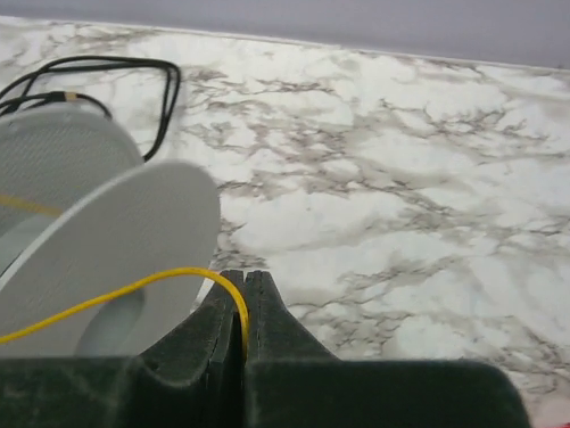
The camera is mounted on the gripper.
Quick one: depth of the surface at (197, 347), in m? 0.082 m from the camera.
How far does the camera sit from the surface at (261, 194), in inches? It's roughly 20.2 in from the lens.
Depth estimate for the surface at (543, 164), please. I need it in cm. Maybe 52.1 cm.
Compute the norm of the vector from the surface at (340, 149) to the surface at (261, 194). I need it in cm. The distance is about 11.1 cm.
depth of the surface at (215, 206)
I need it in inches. I'd estimate 10.6 in.
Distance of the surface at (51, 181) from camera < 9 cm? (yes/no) no
